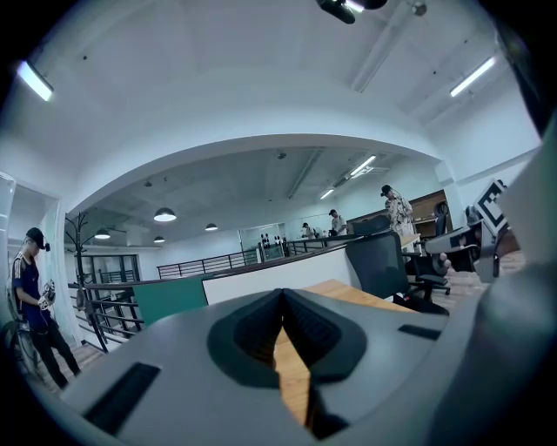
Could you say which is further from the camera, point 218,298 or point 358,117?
point 358,117

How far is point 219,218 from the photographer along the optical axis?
14.921 feet

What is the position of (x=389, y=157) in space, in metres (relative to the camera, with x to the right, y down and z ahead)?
(3.808, -2.279, 3.431)

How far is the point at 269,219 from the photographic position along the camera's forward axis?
4.895 metres

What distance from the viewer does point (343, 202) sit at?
551.3cm

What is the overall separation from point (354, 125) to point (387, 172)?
152.31 inches

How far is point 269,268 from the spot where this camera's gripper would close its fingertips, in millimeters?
820

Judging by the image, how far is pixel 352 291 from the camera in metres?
0.661

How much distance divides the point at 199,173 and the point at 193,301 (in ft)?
10.740

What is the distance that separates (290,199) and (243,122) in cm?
411.9

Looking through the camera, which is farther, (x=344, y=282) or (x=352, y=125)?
(x=352, y=125)

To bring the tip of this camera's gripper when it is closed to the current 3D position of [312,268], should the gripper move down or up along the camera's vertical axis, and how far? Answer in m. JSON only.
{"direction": "down", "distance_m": 0.284}

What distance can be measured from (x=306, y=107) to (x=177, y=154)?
1.550 m

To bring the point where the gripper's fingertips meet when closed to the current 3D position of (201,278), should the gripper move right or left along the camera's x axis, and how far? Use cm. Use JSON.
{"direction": "left", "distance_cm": 54.9}

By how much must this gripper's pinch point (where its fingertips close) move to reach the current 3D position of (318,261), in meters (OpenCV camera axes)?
(0.286, 0.236, 0.829)

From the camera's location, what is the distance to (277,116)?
119.1cm

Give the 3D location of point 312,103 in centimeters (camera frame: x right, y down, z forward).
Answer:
(43.0, -156.0, 131.9)

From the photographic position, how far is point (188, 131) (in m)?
1.033

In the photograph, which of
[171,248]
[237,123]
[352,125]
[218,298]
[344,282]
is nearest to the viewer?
[218,298]

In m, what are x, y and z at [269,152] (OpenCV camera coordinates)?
(-0.241, -1.813, 3.082)

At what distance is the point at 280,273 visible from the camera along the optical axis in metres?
0.888

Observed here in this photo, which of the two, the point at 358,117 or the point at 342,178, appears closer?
the point at 358,117

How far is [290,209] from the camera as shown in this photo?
5.100m

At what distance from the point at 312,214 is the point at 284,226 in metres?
1.292

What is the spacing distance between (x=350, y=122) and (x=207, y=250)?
5.061m

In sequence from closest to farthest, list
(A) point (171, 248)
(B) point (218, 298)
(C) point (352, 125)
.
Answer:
(B) point (218, 298), (C) point (352, 125), (A) point (171, 248)

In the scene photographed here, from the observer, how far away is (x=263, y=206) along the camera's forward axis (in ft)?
16.258
